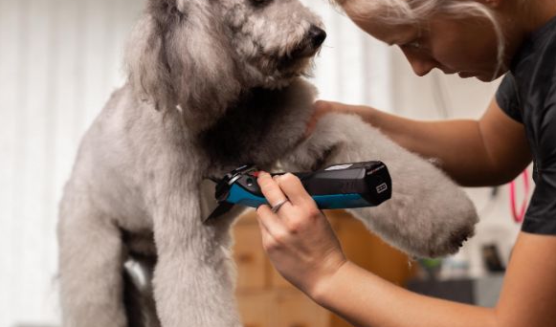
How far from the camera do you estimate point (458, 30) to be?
78cm

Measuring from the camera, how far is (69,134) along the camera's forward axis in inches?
95.8

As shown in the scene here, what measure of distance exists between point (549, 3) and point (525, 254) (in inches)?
10.8

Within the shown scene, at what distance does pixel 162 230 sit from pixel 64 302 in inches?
10.7

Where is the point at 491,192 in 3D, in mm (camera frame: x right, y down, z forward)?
(760, 104, 2748)

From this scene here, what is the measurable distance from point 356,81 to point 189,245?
1804 millimetres

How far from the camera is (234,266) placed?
1009 mm

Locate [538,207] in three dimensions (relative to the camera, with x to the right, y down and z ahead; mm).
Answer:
(235, 40, 699)

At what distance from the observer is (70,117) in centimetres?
240

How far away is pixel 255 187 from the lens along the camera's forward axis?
85cm

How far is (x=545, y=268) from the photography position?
679 millimetres

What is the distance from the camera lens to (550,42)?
743mm

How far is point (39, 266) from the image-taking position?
261 cm

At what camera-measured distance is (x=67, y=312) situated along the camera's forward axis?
1139 millimetres

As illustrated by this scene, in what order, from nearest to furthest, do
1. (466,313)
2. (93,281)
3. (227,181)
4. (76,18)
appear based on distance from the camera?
(466,313) < (227,181) < (93,281) < (76,18)

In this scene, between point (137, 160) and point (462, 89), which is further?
point (462, 89)

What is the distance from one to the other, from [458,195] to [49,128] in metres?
1.75

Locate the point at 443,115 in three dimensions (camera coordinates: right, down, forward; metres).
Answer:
(0.57, -0.17, 2.66)

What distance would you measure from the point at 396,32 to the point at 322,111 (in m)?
0.24

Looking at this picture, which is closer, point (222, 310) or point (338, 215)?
point (222, 310)

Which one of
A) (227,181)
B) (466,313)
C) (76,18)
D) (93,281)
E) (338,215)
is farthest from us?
(338,215)

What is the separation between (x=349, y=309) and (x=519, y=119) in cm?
46

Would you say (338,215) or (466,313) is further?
(338,215)
